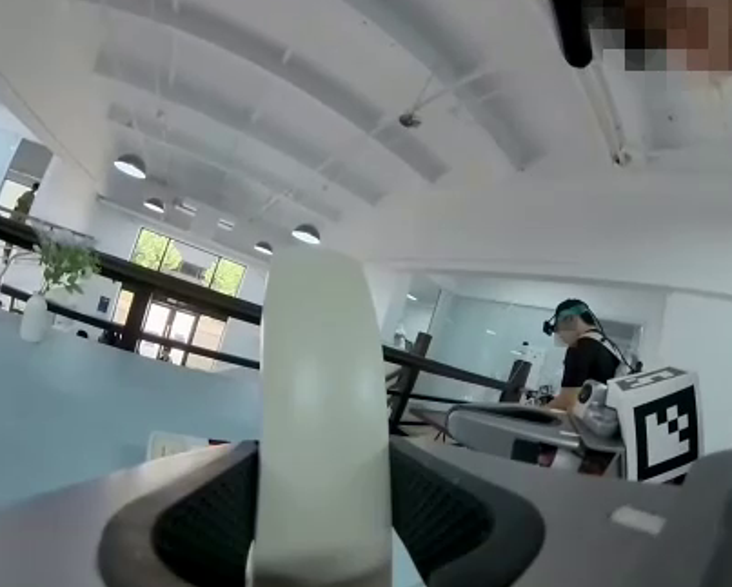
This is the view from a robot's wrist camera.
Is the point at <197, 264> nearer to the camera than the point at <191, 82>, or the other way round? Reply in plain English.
Between the point at <197, 264> and the point at <191, 82>, the nearer to the camera turns out to be the point at <191, 82>.
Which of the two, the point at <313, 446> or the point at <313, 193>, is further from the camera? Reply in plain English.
Of the point at <313, 446> and the point at <313, 193>, the more remote from the camera is the point at <313, 193>.
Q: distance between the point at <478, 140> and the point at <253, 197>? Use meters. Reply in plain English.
A string stretched from the point at <478, 140> to the point at <253, 197> would measure 5.16 m.
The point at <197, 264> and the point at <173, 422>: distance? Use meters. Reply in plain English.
The real-world distance between the point at <197, 264> and the point at <173, 422> is approximately 6.55 m.
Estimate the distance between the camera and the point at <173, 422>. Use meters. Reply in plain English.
The range from the camera to the point at <173, 422> is 0.45 m.
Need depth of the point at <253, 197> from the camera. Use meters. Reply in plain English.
Seen from the camera, the point at <253, 197> lies at a depth of 6.18 m.
